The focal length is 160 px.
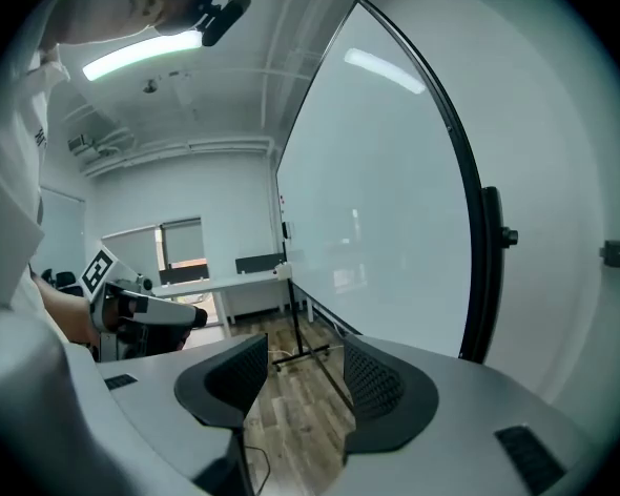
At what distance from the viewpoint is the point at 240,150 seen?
2.171m

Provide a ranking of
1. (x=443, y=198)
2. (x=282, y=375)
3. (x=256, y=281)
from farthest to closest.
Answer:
1. (x=256, y=281)
2. (x=282, y=375)
3. (x=443, y=198)

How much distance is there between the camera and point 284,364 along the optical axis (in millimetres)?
1272

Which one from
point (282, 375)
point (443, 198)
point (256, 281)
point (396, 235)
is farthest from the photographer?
point (256, 281)

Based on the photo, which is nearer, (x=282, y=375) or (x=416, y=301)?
(x=416, y=301)

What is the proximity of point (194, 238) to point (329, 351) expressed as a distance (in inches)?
95.16

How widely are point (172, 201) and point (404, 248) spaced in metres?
2.975

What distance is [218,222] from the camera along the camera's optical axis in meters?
2.208

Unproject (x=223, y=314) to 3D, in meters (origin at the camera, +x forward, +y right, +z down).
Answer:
(1.690, -1.053, 0.799)

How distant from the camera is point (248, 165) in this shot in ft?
7.789

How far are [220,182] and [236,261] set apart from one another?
50.30 inches

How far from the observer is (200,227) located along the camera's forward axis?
2.164m

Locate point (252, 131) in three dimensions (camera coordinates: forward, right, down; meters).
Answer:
(2.200, -0.924, -1.895)

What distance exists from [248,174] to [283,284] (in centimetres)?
185.6

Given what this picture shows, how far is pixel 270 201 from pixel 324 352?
2.214 metres

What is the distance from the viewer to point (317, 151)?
515mm

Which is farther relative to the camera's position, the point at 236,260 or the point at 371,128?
the point at 236,260

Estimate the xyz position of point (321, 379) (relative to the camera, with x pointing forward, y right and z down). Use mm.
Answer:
(1055, 89, 1072)

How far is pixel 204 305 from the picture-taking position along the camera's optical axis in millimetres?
2127

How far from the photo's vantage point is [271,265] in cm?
234.7

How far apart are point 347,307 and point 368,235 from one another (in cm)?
25.0

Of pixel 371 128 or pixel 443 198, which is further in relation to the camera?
pixel 371 128

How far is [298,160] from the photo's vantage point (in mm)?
703
